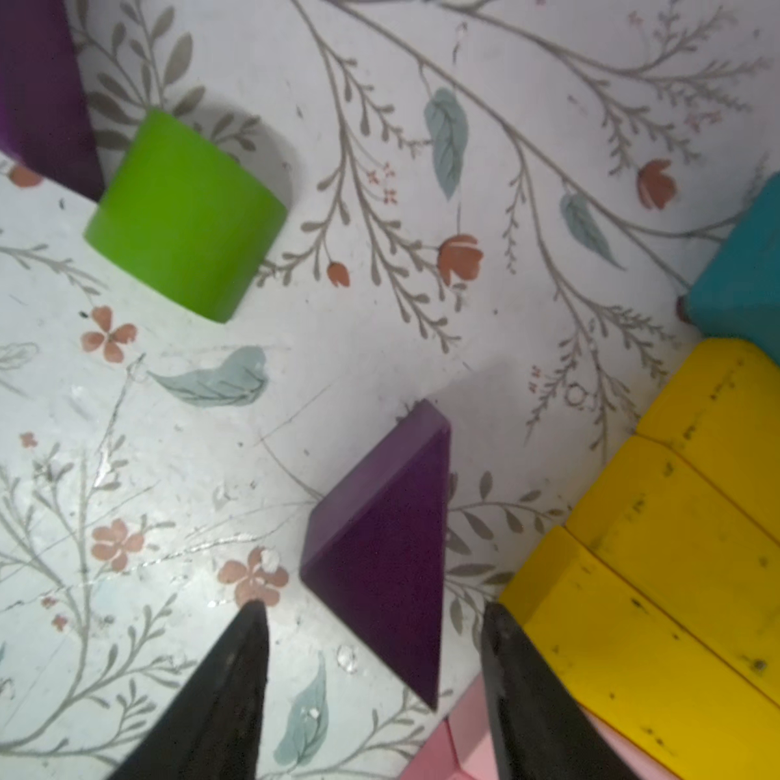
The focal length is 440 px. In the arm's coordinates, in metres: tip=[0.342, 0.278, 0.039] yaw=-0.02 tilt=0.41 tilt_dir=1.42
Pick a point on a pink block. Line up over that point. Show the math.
Pink block: pixel (433, 756)
Spot straight below the gripper: (376, 617)
Offset right in the image: about 0.017 m
Offset up in the image: about -0.045 m
Image right, in the arm's axes = (cos(yaw), sin(yaw)) = (cos(-0.02), sin(-0.02)) = (1.000, -0.020)
Image up, in the arm's axes = (-sin(yaw), cos(yaw)) = (0.020, 1.000)
Move = offset right * image right + offset up * image up = 0.017 * (1.000, -0.020) + (-0.045) * (0.020, 1.000) = (0.016, -0.045) m
New position = tip + move = (0.342, 0.278) + (0.016, -0.045) = (0.358, 0.233) m
Length of the move = sqrt(0.016^2 + (-0.045)^2) = 0.048 m
Lined up to begin with (within 0.02 m)? 0.048 >= 0.02, so no
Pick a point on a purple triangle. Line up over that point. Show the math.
Purple triangle: pixel (373, 556)
Spot straight below the gripper: (376, 617)
Offset right in the image: about -0.001 m
Offset up in the image: about 0.014 m
Image right, in the arm's axes = (cos(yaw), sin(yaw)) = (cos(-0.02), sin(-0.02)) = (1.000, -0.020)
Image up, in the arm's axes = (-sin(yaw), cos(yaw)) = (0.020, 1.000)
Move = offset right * image right + offset up * image up = -0.001 * (1.000, -0.020) + 0.014 * (0.020, 1.000) = (-0.001, 0.014) m
New position = tip + move = (0.342, 0.278) + (-0.001, 0.014) = (0.341, 0.292) m
Length of the move = sqrt((-0.001)^2 + 0.014^2) = 0.014 m
Lined up to begin with (within 0.02 m)? 0.014 < 0.02, so yes
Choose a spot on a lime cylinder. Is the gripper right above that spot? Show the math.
Lime cylinder: pixel (186, 220)
Spot straight below the gripper: (376, 617)
Offset right in the image: about -0.041 m
Offset up in the image: about 0.081 m
Image right, in the arm's axes = (cos(yaw), sin(yaw)) = (cos(-0.02), sin(-0.02)) = (1.000, -0.020)
Image up, in the arm's axes = (-sin(yaw), cos(yaw)) = (0.020, 1.000)
Move = offset right * image right + offset up * image up = -0.041 * (1.000, -0.020) + 0.081 * (0.020, 1.000) = (-0.039, 0.082) m
New position = tip + move = (0.342, 0.278) + (-0.039, 0.082) = (0.303, 0.360) m
Length of the move = sqrt((-0.039)^2 + 0.082^2) = 0.091 m
Lined up (within 0.02 m)? 0.091 >= 0.02, so no
